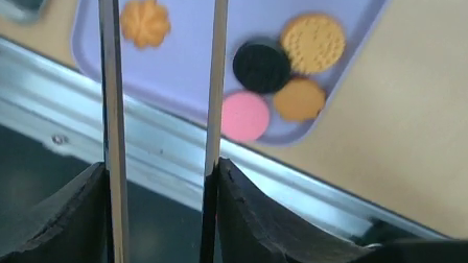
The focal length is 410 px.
Estimate the black round at <262, 67>'s real width, not how big it looks in the image.
A. 6.2cm
B. 4.4cm
Answer: B
Any idea how wide the pink round at <246, 113> is?
A. 4.0cm
B. 2.4cm
Answer: A
What distance is the black round at <262, 67> from the camera at?
A. 59.3cm
B. 32.7cm
Answer: B
The pink round at <246, 113> — depth?
A. 8.9cm
B. 14.1cm
C. 35.4cm
D. 22.3cm
Answer: C
depth from camera for the orange flower cookie at <144, 19>
A. 33.3cm
B. 76.4cm
C. 50.5cm
D. 115.8cm
Answer: A
